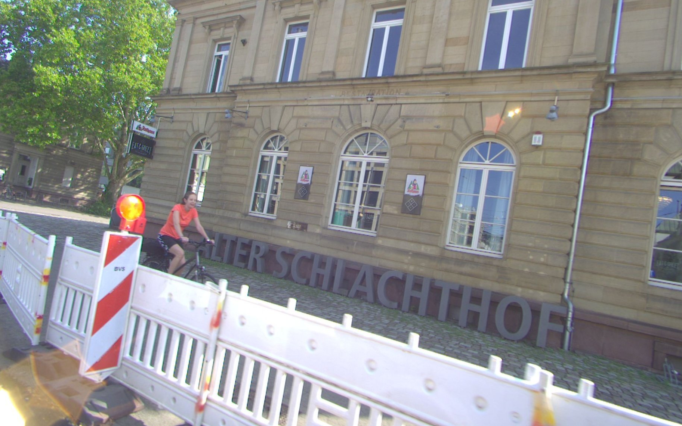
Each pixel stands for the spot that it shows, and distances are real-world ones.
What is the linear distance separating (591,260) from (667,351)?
2006 millimetres

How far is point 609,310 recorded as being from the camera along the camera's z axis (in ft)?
25.5

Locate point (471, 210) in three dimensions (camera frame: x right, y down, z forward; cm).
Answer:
(336, -5, 960)

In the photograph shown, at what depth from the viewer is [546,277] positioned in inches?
313

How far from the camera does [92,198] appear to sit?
3927 centimetres

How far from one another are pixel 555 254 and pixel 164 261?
7.61 metres

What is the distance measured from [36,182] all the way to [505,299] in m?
42.4

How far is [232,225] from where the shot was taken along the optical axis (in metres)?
12.3

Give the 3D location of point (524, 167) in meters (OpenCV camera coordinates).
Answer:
(4.15, -0.98, 8.43)

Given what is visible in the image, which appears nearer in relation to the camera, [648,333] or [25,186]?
[648,333]

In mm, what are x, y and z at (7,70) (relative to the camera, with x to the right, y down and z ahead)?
(-30588, -12575, 33518)

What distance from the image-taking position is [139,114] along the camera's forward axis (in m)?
40.7

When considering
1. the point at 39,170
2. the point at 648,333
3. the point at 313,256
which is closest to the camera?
the point at 648,333

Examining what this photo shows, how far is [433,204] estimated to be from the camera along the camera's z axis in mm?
9280

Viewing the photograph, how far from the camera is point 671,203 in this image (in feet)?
31.6

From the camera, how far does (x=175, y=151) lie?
15008 millimetres

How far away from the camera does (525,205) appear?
8356 mm

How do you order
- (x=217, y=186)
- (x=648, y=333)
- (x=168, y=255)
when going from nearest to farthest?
(x=168, y=255)
(x=648, y=333)
(x=217, y=186)

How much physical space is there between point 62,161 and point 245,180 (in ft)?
114

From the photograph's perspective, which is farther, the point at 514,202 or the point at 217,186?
the point at 217,186

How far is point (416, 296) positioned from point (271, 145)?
24.4ft

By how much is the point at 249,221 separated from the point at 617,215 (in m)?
9.79

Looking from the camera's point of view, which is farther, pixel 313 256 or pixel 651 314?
pixel 313 256
